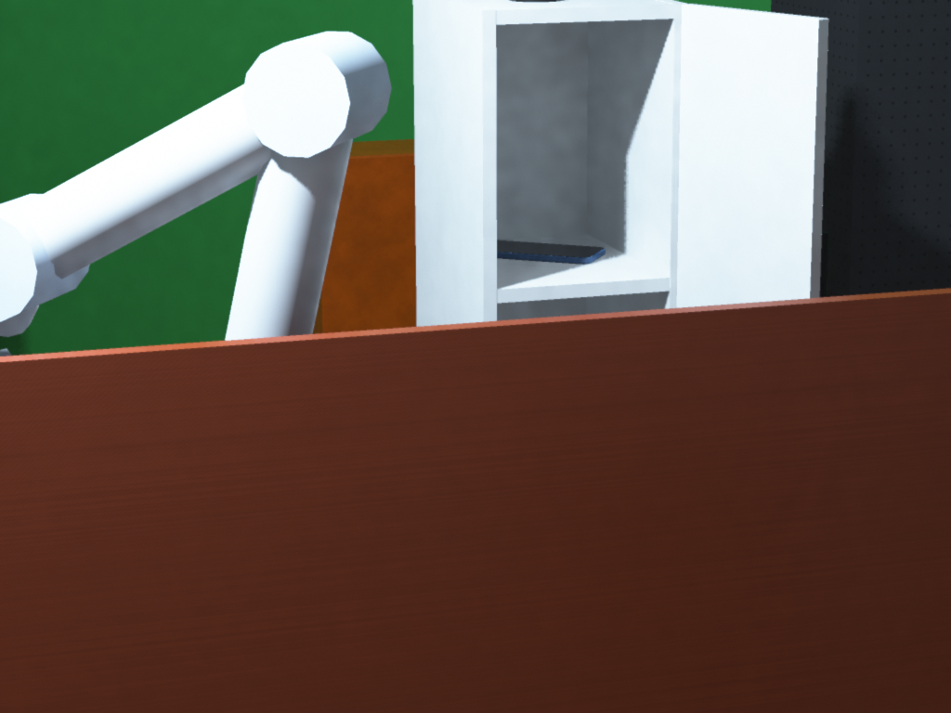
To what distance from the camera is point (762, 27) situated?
2371 mm

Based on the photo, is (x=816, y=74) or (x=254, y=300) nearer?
(x=254, y=300)

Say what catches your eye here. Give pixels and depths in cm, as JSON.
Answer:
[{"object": "phone", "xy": [548, 252], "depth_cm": 265.6}]

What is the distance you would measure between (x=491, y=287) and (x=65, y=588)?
0.715 m

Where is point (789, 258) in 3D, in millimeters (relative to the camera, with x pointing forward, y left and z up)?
(2386, -336, 105)

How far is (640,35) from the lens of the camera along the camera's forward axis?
2.581 metres

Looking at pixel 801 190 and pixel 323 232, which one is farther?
pixel 801 190

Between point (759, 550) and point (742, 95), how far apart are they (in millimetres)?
544

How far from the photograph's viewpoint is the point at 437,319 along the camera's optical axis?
2677 millimetres

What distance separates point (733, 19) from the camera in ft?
7.900

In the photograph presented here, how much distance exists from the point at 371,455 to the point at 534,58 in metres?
0.881

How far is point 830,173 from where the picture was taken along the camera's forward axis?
3.275 metres

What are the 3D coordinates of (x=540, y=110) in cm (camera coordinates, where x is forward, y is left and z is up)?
(275.6, -8.1, 30.3)

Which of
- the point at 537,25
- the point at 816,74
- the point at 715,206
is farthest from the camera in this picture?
the point at 537,25

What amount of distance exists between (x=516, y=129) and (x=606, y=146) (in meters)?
0.117

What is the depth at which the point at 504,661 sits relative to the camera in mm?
2087

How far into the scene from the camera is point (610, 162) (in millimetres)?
2708

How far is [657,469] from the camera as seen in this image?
6.848 ft
